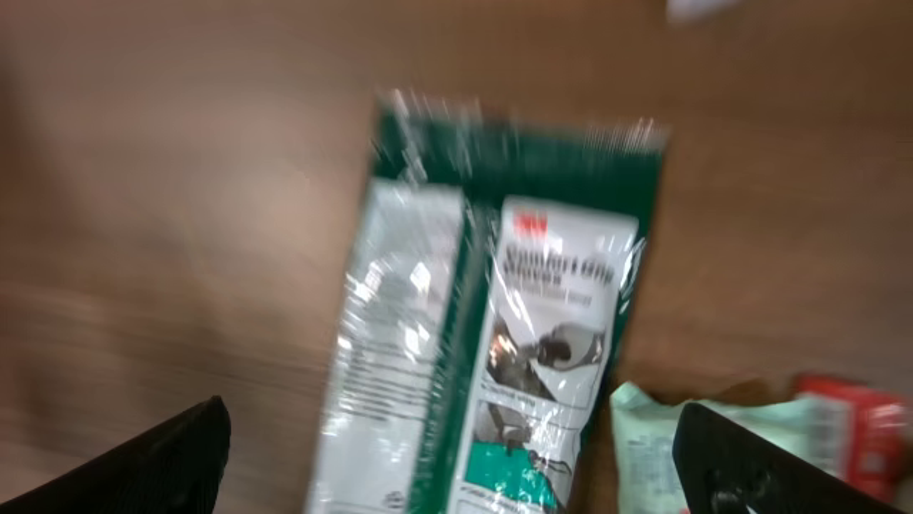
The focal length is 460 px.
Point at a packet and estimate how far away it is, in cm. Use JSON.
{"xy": [645, 420], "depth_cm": 19.3}
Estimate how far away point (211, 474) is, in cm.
8.9
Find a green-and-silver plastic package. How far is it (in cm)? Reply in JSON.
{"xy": [505, 229], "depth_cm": 22.7}
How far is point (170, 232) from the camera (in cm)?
27.9
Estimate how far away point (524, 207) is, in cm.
22.8
